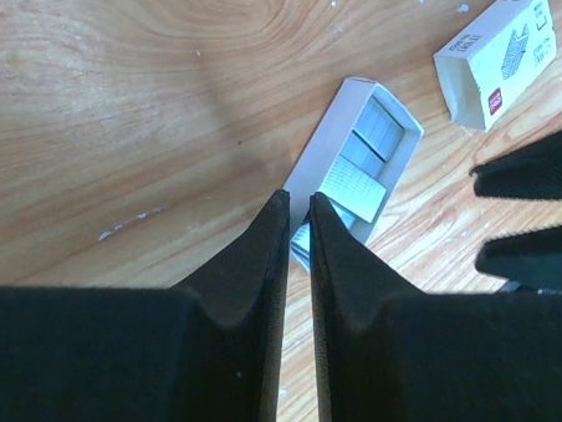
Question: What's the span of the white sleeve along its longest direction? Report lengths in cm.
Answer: 5.8 cm

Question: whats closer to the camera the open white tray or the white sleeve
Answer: the open white tray

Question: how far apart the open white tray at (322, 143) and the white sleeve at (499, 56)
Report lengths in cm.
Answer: 8.0 cm

